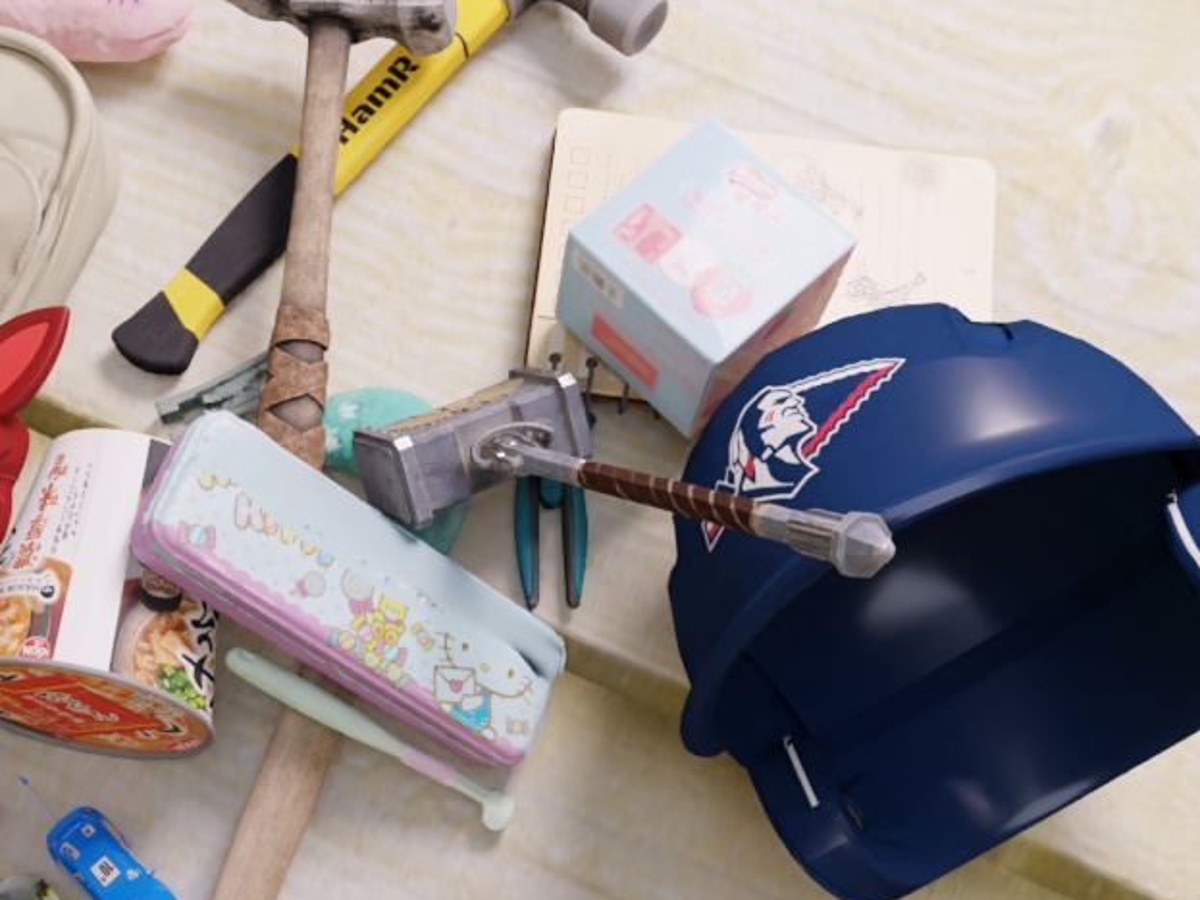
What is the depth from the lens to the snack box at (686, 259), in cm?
81.2
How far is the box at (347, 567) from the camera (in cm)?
79.2
